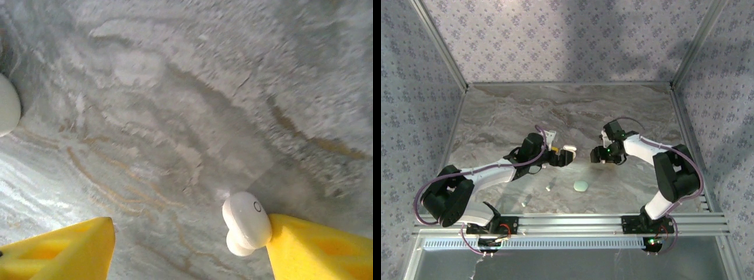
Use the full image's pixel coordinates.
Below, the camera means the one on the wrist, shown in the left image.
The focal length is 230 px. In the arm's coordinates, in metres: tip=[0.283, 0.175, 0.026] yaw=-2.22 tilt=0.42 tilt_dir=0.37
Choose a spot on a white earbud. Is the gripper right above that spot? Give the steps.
White earbud: at (248, 224)
Where the gripper would land: (198, 211)
Gap right in the picture ≈ 0.023 m
Gap up in the picture ≈ 0.008 m, after correcting for the viewing angle (in raw pixels, the point is below the landing spot)
Picture right, in the arm's axes = (cos(yaw), sin(yaw)) = (cos(-2.22), sin(-2.22)) = (-0.605, -0.797)
Picture up, in the arm's axes = (-sin(yaw), cos(yaw)) = (0.797, -0.605)
Move = gap right × picture right + gap up × picture up = 0.023 × (-0.605, -0.797) + 0.008 × (0.797, -0.605) = (-0.008, -0.023) m
New position = tip + move = (0.283, 0.175) + (-0.008, -0.023) = (0.275, 0.152) m
Distance to move = √((-0.008)² + (-0.023)²) = 0.024 m
Lined up (within 0.02 m)? 0.024 ≥ 0.02, so no
